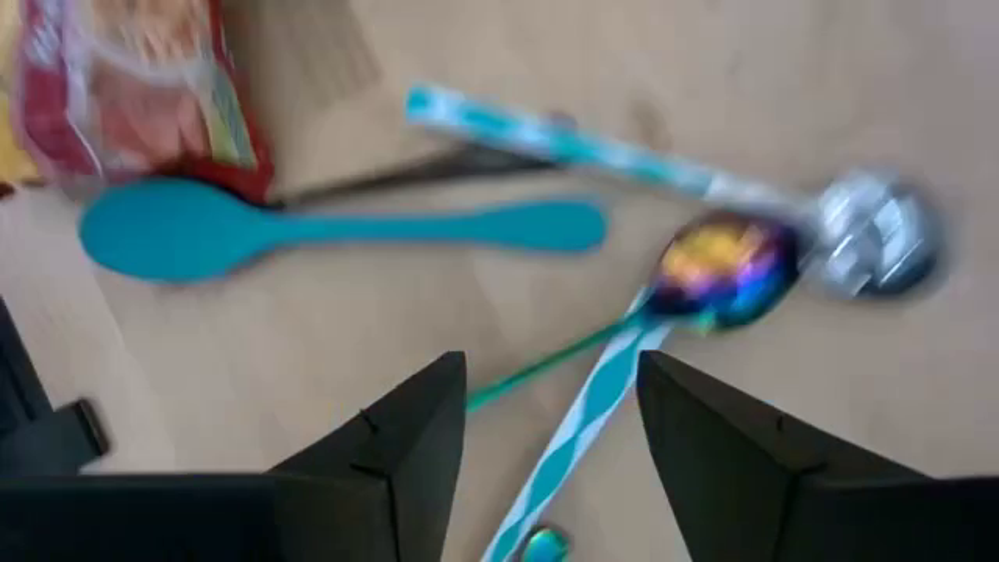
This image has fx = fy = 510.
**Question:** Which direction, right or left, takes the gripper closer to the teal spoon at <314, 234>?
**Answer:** left

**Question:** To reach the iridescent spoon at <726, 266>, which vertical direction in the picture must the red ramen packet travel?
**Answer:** down

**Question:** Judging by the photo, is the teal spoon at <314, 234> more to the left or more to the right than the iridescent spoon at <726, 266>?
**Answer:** left

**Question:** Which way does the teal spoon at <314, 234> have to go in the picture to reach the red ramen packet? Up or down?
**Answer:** up

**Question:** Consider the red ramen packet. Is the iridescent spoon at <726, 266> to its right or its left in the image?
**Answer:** right

